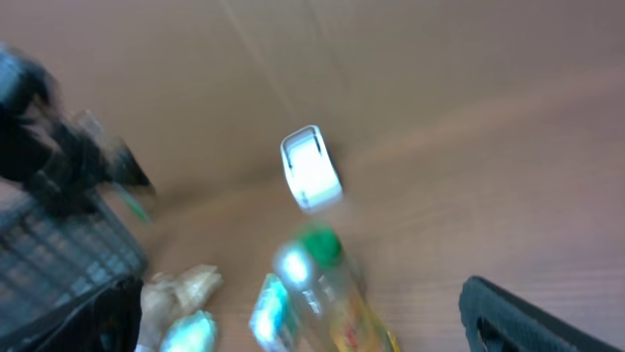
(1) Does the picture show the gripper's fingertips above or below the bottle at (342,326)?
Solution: In the picture, the gripper's fingertips are above the bottle at (342,326).
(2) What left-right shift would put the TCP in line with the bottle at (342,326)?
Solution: Should be 2.4 centimeters right.
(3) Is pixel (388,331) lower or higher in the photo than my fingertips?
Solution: In the photo, pixel (388,331) appears lower than the fingertips.
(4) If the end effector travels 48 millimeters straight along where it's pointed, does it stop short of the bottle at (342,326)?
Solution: yes
